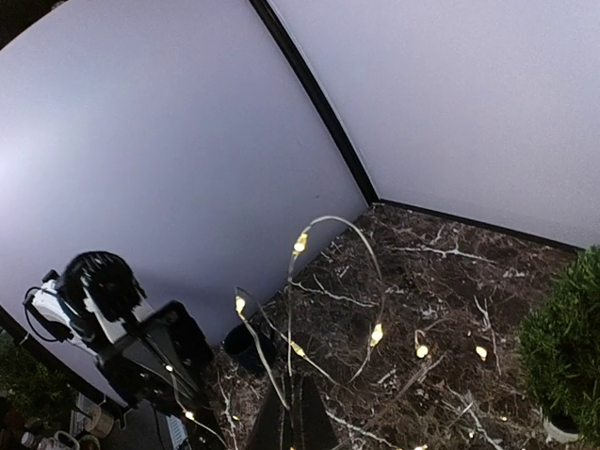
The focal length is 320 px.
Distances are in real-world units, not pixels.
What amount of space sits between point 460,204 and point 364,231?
274mm

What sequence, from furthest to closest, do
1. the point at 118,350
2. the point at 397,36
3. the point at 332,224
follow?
1. the point at 332,224
2. the point at 397,36
3. the point at 118,350

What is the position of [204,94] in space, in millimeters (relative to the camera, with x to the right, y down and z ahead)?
(-228, -315, 713)

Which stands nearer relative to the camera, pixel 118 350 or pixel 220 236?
pixel 118 350

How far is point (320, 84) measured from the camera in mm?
820

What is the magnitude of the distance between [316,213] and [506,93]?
24.06 inches

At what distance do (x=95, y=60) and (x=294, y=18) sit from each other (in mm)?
490

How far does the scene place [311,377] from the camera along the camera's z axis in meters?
0.58

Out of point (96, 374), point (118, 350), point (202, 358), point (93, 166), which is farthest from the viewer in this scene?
point (96, 374)

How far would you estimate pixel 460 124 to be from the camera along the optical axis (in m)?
0.56

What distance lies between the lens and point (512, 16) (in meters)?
0.33

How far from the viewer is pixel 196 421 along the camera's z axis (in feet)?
1.97

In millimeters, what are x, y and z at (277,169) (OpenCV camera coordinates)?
(-60, -146, 848)

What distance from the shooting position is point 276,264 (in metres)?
0.90

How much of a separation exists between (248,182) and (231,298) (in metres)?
0.32

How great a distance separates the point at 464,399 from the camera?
0.40m

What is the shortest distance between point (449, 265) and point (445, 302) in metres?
0.10

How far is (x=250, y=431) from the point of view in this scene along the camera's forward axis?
53.6 centimetres

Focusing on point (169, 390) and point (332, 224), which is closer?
point (169, 390)

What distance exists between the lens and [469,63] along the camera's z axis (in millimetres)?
450

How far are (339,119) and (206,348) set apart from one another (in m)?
0.74

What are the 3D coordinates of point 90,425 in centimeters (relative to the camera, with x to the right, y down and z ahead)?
(-59.2, 57.6, 66.0)
